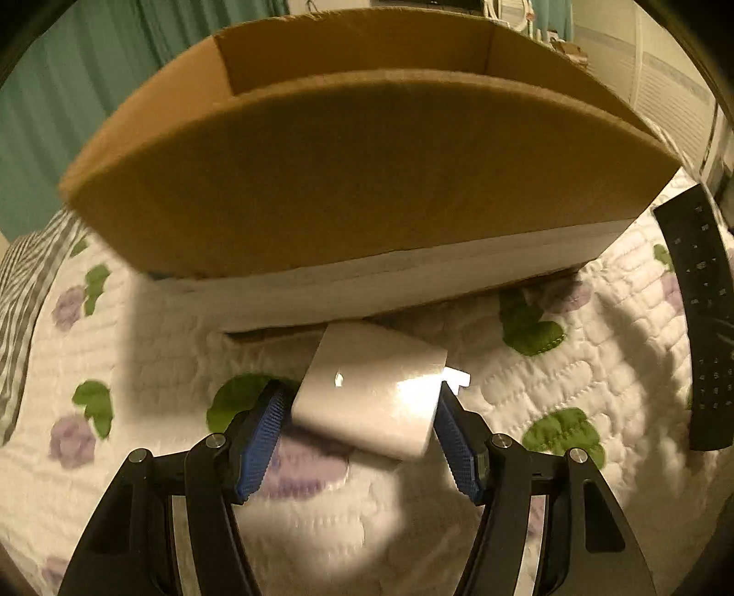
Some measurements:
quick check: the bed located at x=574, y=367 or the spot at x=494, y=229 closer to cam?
The spot at x=494, y=229
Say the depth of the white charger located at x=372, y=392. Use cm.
9.9 cm
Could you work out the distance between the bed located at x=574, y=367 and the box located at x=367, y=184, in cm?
13.4 cm
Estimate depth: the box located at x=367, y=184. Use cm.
5.1 cm
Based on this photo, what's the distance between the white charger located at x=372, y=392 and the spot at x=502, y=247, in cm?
6.7 cm
